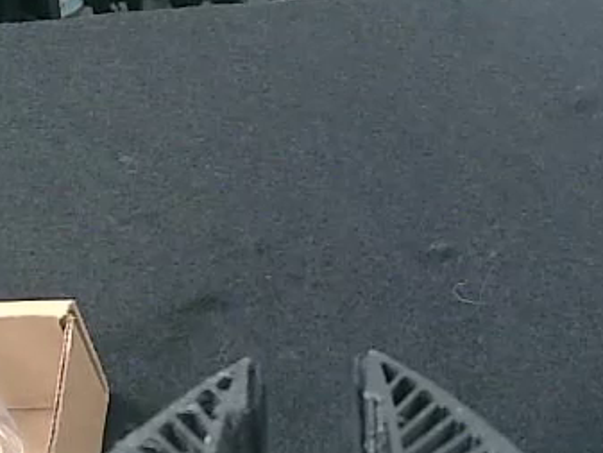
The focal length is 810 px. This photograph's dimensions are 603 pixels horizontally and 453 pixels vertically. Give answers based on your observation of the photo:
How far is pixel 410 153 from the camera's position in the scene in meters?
0.31

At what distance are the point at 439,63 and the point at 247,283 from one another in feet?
0.45

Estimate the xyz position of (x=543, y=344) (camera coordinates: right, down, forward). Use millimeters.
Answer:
(78, 38, 258)

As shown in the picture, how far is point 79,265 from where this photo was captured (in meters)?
0.29

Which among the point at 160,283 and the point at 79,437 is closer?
the point at 79,437

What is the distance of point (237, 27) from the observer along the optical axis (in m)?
0.37

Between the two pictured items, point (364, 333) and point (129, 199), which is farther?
point (129, 199)

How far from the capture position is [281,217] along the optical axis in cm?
29.7

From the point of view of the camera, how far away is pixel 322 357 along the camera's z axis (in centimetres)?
25.9

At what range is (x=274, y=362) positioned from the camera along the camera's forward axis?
259mm

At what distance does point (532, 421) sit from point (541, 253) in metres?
0.07

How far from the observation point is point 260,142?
1.057ft

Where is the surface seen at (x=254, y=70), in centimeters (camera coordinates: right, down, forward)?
(-2.0, -6.6, 34.9)

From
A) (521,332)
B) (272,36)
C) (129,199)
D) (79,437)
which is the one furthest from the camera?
(272,36)

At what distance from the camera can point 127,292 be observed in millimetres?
280

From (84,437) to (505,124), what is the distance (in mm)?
197

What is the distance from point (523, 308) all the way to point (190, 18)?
0.20m

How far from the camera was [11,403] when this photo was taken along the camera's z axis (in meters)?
0.25

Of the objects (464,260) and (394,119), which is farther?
(394,119)

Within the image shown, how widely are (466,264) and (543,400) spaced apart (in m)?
0.06

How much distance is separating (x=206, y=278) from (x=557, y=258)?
0.401 ft

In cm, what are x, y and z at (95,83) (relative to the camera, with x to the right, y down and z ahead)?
(-8.7, -6.0, 34.9)

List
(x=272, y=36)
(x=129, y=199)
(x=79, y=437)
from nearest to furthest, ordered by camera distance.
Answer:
(x=79, y=437)
(x=129, y=199)
(x=272, y=36)
